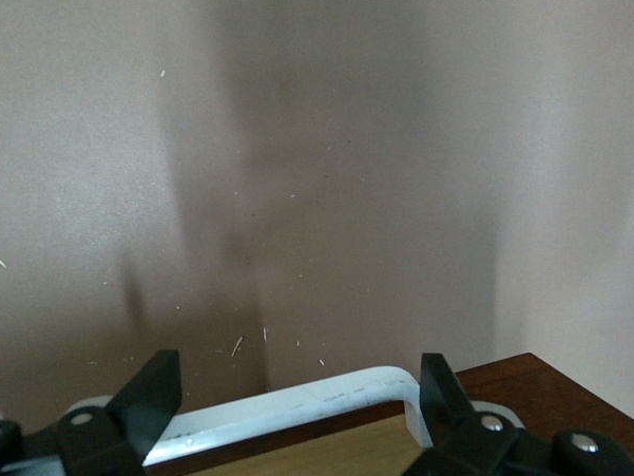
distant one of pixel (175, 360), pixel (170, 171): pixel (170, 171)
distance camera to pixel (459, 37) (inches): 10.5
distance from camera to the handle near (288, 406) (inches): 5.5
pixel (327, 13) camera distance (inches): 9.5
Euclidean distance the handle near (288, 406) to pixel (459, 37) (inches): 9.8
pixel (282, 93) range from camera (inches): 9.8
